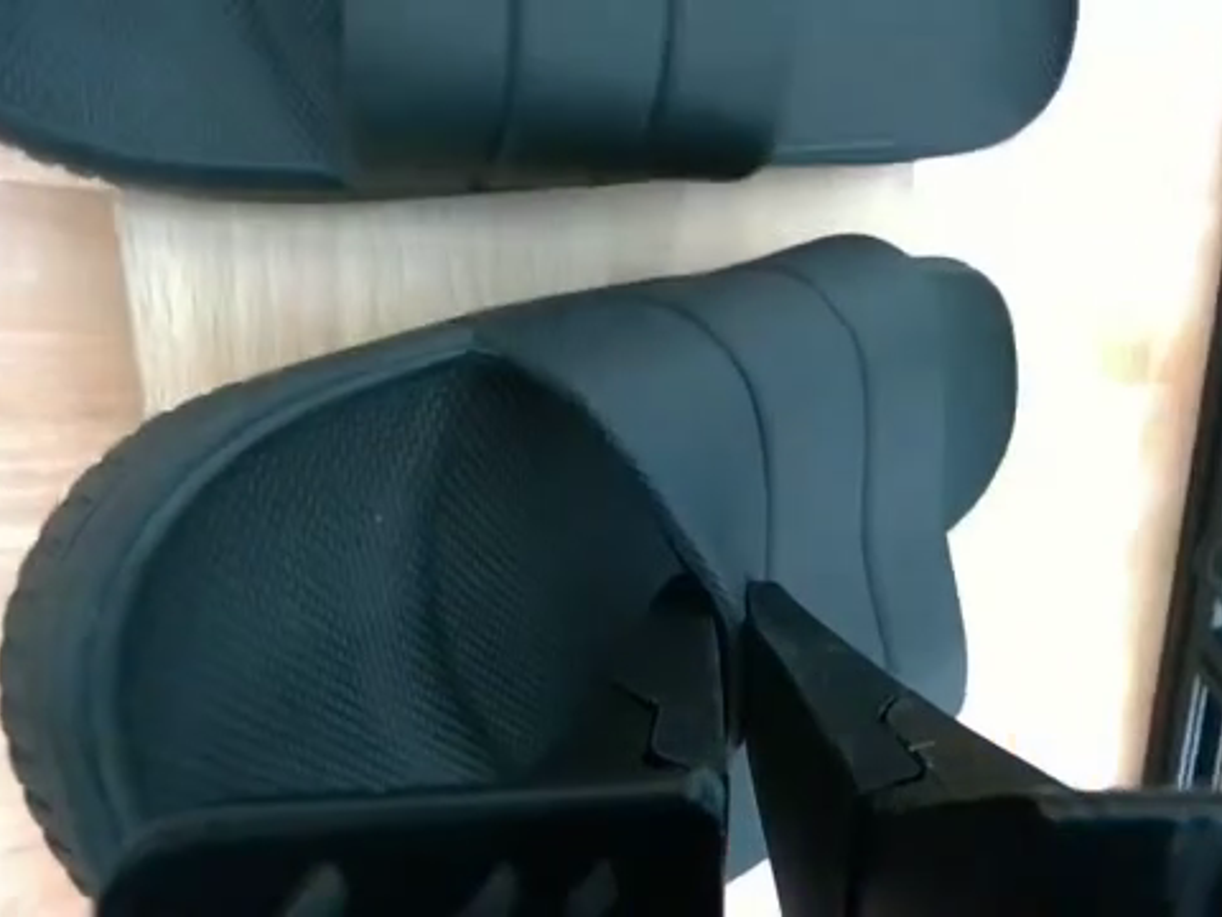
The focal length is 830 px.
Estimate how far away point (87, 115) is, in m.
0.111
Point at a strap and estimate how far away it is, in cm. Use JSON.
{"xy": [523, 92], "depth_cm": 11.7}
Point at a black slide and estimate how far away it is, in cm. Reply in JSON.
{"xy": [222, 98], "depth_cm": 12.0}
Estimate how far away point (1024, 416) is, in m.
0.366
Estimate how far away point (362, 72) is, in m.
0.109
